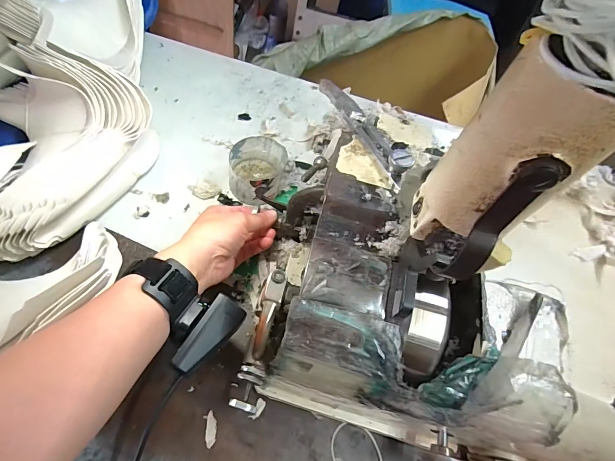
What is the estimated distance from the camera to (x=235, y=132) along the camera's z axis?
1.625ft

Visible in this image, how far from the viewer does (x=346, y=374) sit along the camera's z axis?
0.826 ft

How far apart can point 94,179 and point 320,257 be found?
24.8cm

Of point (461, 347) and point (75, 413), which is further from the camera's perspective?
point (461, 347)

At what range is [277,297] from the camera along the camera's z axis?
256 millimetres

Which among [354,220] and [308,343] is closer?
[308,343]

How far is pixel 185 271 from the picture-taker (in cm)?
27.9

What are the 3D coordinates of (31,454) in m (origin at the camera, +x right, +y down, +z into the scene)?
(-0.145, 0.117, 0.170)

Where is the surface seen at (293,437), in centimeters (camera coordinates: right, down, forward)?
(-1.5, 18.9, 32.4)

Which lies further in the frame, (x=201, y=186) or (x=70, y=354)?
(x=201, y=186)

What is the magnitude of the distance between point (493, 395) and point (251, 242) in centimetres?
24.5

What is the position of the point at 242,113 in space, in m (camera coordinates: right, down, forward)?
(-0.099, -0.173, 0.514)

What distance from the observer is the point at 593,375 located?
25.7 centimetres

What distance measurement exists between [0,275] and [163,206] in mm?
180

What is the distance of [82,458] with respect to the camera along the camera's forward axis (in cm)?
28.1

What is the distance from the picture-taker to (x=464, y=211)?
18.3cm

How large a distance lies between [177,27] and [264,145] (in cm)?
137.5

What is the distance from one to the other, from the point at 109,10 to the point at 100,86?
0.607 feet

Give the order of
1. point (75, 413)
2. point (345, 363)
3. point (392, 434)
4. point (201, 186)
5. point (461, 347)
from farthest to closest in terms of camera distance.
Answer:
point (201, 186), point (392, 434), point (461, 347), point (345, 363), point (75, 413)

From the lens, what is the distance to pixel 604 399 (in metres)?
0.249

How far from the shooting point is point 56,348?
7.92 inches

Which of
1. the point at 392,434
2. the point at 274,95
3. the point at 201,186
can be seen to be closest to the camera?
the point at 392,434

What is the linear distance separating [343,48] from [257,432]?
2.788ft
